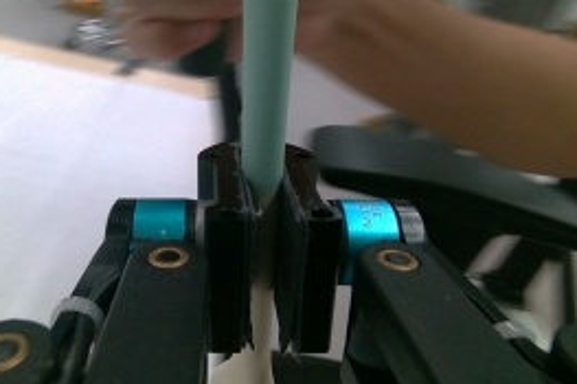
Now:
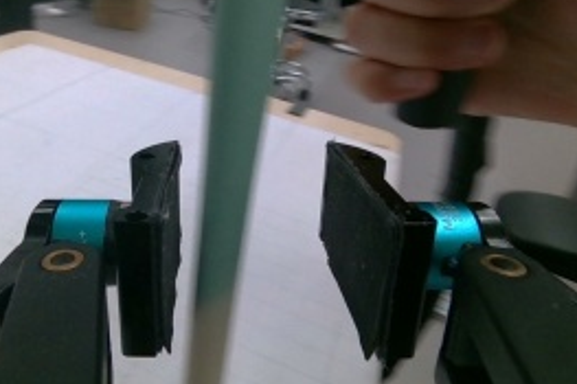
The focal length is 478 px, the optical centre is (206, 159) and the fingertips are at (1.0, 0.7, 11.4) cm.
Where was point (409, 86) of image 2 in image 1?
[195, 38]
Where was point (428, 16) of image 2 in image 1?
out of view
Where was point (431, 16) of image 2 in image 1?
out of view
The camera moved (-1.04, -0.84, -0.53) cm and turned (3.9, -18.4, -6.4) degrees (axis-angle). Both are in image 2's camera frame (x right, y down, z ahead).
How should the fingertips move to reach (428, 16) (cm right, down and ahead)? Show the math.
Same point in image 1: out of view, so can't triangulate
Estimated depth ~ 14.4 cm
Right of the camera = (x - centre x) * depth / focal length = (428 - 206) * 14.4 / 478 = 6.7 cm
Down from the camera = (y - centre y) * depth / focal length = (16 - 159) * 14.4 / 478 = -4.3 cm
From the fingertips = (right, down, depth) - fingertips = (6.7, -4.3, 14.4) - (1.0, 0.7, 11.4) = (5.7, -5.0, 3.0) cm
Between the fingers? no
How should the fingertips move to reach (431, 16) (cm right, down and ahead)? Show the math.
Same point in image 1: out of view, so can't triangulate
Estimated depth ~ 14.3 cm
Right of the camera = (x - centre x) * depth / focal length = (431 - 206) * 14.3 / 478 = 6.7 cm
Down from the camera = (y - centre y) * depth / focal length = (16 - 159) * 14.3 / 478 = -4.3 cm
From the fingertips = (right, down, depth) - fingertips = (6.7, -4.3, 14.3) - (1.0, 0.7, 11.4) = (5.7, -5.0, 2.9) cm
Between the fingers? no
